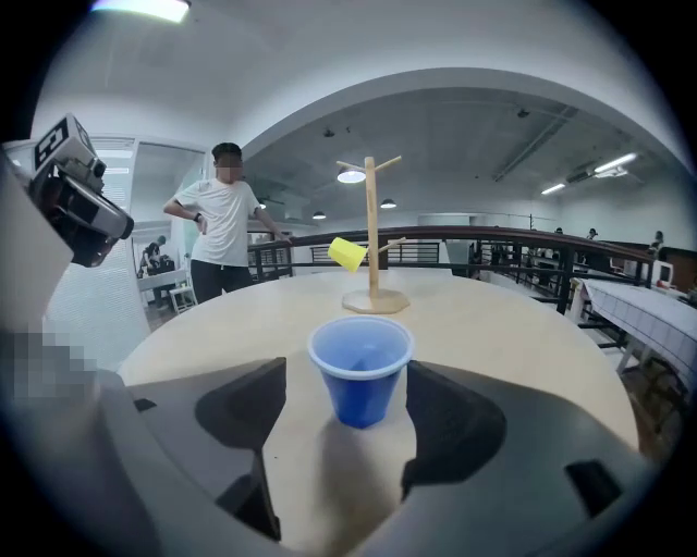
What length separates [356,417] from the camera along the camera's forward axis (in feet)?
0.320

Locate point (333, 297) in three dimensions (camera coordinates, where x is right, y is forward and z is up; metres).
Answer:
(-0.033, 0.442, -0.044)

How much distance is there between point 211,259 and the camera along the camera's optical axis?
0.871 meters

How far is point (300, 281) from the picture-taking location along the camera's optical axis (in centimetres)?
68.3

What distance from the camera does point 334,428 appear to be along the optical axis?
10.6 cm

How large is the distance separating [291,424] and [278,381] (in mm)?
71

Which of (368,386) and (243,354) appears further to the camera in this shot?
(243,354)

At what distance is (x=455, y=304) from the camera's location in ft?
1.109

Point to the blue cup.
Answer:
(359, 370)

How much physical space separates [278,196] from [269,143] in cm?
350.9

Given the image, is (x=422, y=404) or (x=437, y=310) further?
(x=437, y=310)

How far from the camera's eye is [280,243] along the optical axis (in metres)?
1.428

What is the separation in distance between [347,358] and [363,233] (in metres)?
1.035

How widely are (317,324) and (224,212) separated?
1093 mm

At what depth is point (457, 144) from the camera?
2736 millimetres

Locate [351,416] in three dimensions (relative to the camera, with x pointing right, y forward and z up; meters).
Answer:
(0.004, 0.099, -0.097)

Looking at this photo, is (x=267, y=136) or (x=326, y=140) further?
(x=326, y=140)

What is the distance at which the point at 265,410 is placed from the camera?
0.063 m
